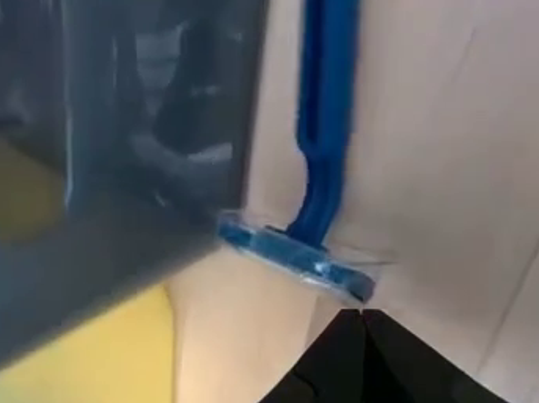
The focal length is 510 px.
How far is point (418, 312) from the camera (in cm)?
11.7
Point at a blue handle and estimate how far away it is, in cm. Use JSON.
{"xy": [310, 130], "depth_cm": 11.7}
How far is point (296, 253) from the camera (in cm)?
12.0
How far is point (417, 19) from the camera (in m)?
0.10
